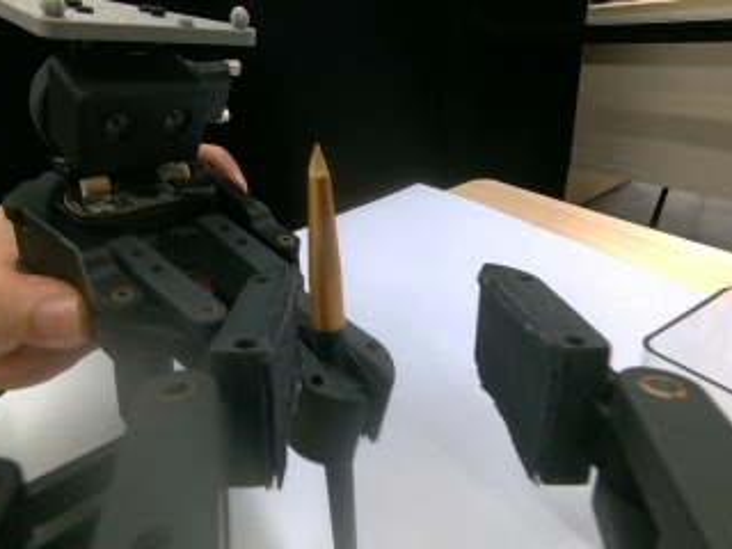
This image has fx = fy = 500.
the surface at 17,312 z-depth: 0.139 meters
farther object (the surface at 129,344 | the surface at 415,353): the surface at 415,353
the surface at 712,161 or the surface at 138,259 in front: the surface at 138,259
